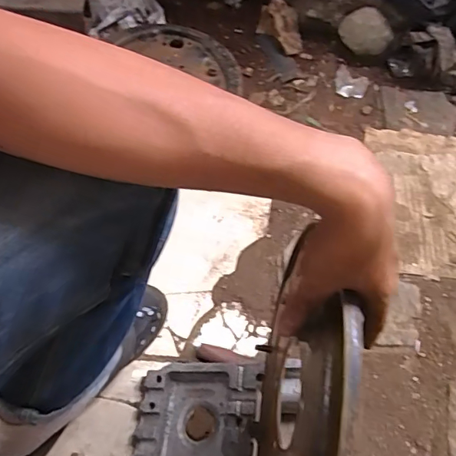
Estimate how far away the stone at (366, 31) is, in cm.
99.6
